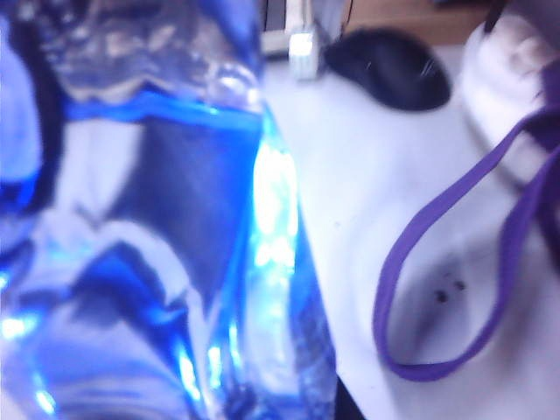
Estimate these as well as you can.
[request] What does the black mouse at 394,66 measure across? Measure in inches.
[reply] 2.2 in
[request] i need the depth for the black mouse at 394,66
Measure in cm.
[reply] 30.9 cm
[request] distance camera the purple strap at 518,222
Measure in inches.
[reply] 6.6 in
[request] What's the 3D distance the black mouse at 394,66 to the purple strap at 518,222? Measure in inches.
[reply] 7.2 in
